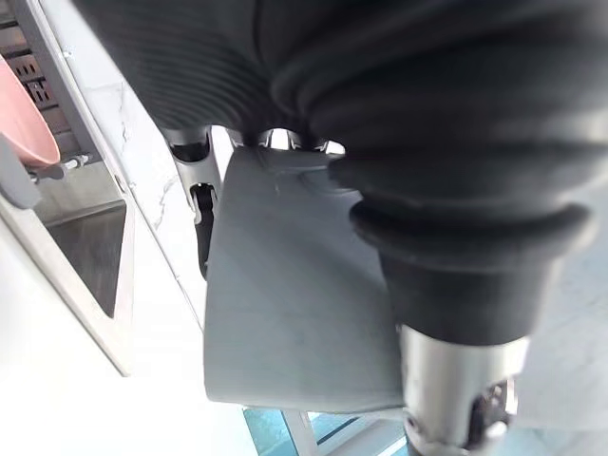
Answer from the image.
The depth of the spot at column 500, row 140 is 4.2 centimeters.
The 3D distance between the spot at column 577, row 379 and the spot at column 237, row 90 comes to 17.4 centimeters.
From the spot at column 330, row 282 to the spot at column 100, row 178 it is 42.7 centimeters.
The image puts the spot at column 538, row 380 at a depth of 12.3 centimeters.
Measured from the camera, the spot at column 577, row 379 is 12.4 centimeters away.
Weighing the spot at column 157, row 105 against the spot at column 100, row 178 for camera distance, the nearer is the spot at column 157, row 105.
